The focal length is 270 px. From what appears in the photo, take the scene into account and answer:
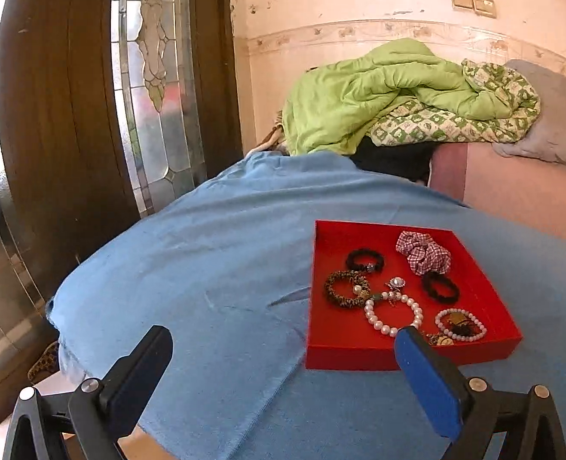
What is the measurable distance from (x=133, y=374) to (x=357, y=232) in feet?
1.23

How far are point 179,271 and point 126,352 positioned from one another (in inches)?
5.60

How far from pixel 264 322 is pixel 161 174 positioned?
0.86 metres

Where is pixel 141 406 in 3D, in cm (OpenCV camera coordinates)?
(-5.0, 6.0, 6.7)

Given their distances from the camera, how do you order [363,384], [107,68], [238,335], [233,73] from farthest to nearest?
[233,73]
[107,68]
[238,335]
[363,384]

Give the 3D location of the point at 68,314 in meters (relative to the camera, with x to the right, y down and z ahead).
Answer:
(-0.320, 0.118, 0.282)

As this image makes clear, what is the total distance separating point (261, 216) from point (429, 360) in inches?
16.46

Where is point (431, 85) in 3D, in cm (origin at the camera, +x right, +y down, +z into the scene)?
(42.1, -42.5, 58.8)

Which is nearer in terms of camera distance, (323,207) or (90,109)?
(323,207)

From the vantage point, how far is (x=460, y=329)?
227 millimetres

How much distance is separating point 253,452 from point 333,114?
0.77 metres

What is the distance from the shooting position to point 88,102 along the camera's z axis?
0.58m

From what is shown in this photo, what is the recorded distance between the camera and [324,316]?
0.888ft

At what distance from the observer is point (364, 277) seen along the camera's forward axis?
1.029ft

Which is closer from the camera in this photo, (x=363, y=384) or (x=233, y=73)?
(x=363, y=384)

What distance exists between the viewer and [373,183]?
1.959 ft

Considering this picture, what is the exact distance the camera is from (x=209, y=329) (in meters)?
0.26

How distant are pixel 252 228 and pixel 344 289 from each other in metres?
0.20

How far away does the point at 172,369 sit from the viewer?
21.6 centimetres

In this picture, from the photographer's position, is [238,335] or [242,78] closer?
[238,335]

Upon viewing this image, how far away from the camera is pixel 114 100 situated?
0.66 m

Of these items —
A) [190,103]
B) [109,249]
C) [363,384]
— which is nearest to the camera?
[363,384]

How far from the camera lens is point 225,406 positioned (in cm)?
18.4
